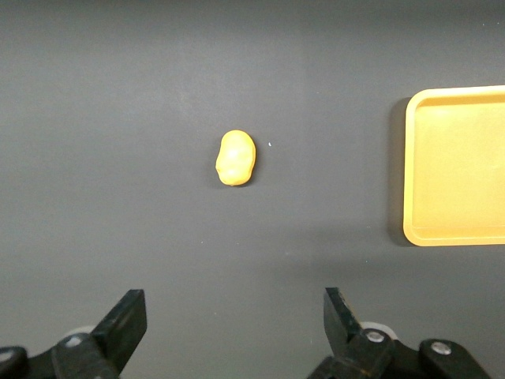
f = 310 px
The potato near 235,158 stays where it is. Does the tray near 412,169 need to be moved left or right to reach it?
Left
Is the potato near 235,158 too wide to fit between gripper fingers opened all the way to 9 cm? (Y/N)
N
